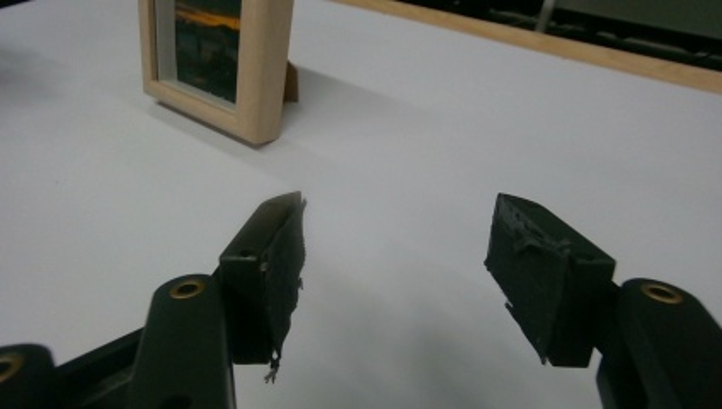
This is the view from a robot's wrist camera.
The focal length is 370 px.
**Question:** In this image, which is closer: the surface at [644, 203] or the surface at [130, 123]?
**Answer:** The surface at [644, 203]

**Question:** Note to self: check how much farther the surface at [431, 220] is from the camera than the surface at [535, 290]. In metres, please. No need to be exact.
**Answer:** About 0.13 m

**Question:** What's the camera's distance to the surface at [482, 280] in metres? No need to be exact.
**Answer:** About 0.19 m

**Question:** Could you estimate how far the surface at [257, 195] is from the camera in metres? No need to be exact.
**Answer:** About 0.23 m

**Question:** Guess how far the surface at [227, 155] is from the lens. In metres, please. No need to be exact.
**Answer:** About 0.26 m

**Question:** Taking depth into account, what's the distance between the surface at [130, 123] and the surface at [227, 155] in metres? No need to be exact.
**Answer:** About 0.09 m

